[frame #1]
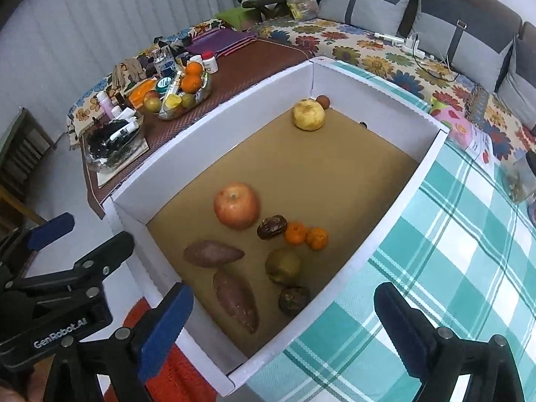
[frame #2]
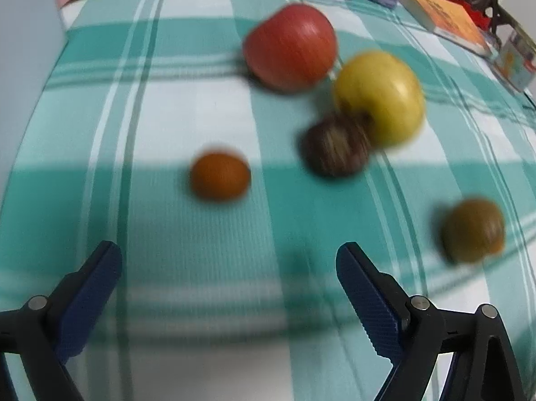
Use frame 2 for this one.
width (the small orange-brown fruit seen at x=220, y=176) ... 0.031 meters
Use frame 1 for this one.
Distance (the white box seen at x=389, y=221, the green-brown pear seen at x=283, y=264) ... 0.138 meters
